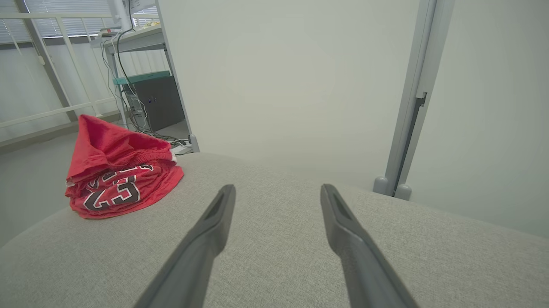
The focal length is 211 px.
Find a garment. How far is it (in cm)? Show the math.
Location: (120, 179)
Edges: (116, 215), (134, 131)
Span in pixels = √((134 − 116)² + (215 − 131)²) = 86 px
True span ≈ 15.6 cm
Depth = focal length × true span ÷ span in pixels = 211 × 15.6 ÷ 86 = 38.3 cm
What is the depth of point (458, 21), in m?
0.413
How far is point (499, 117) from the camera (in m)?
0.437
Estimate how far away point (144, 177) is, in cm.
39.0
